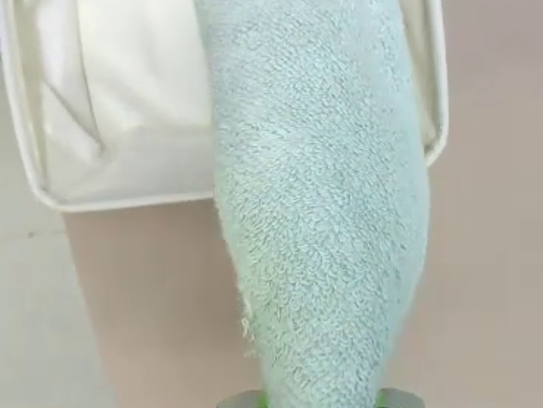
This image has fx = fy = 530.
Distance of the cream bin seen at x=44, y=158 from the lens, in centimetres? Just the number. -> 36.6
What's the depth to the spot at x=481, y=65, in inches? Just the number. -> 16.6
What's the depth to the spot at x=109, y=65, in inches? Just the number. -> 16.4
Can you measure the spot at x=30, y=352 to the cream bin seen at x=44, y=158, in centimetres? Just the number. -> 147.7
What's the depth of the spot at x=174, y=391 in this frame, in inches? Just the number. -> 20.4
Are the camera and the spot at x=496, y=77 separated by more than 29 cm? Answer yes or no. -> yes
